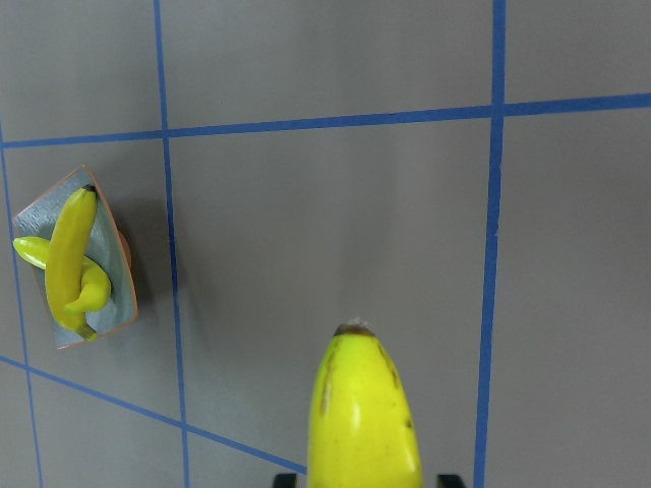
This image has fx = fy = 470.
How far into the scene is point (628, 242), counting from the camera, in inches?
14.1 inches
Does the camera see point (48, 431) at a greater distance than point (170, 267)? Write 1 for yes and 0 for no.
1
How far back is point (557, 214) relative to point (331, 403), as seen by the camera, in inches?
8.7 inches
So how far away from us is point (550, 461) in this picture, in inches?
16.1 inches
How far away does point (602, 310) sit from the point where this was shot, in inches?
14.7 inches
